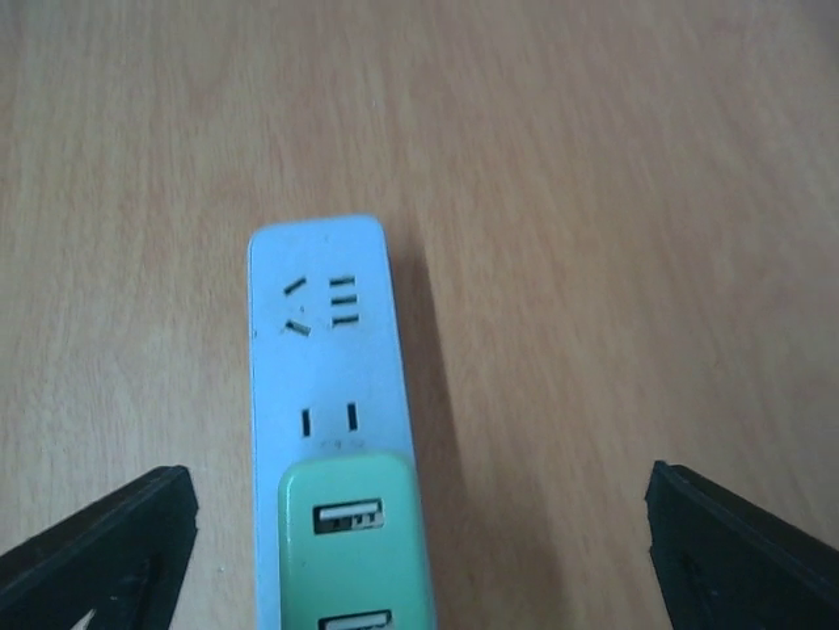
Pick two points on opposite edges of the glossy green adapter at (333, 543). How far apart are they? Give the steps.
Actual size: about 2.5 cm
Edge pixels: (280, 545), (424, 540)
Size in pixels = sqrt((424 - 280)^2 + (545 - 540)^2) = 144 px
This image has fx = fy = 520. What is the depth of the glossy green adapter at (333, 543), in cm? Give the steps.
Distance = focal length * actual size / size in pixels = 520 * 2.5 / 144 = 9.0 cm
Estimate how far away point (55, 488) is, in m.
0.161
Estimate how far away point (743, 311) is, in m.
0.184
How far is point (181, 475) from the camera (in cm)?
9.1
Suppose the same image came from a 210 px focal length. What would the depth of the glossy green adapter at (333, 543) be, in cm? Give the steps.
Distance = focal length * actual size / size in pixels = 210 * 2.5 / 144 = 3.6 cm
